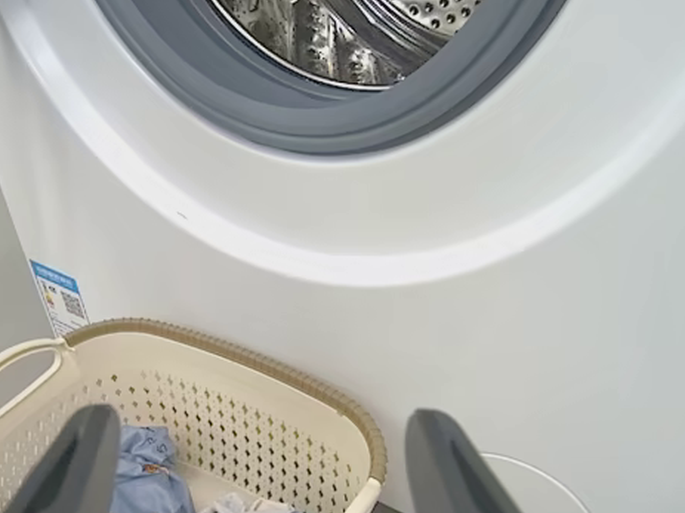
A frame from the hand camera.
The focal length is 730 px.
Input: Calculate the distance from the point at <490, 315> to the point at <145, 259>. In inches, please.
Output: 10.7 in.
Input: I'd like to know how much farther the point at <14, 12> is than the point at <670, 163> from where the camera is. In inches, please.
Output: 6.7 in.
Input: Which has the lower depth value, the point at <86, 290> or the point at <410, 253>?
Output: The point at <410, 253>.
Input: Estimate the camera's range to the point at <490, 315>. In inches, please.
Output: 16.2 in.
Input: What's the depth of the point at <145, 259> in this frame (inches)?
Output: 21.8 in.
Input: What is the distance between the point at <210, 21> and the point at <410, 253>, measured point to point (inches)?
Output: 8.0 in.
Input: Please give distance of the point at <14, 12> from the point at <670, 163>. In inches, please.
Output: 16.3 in.
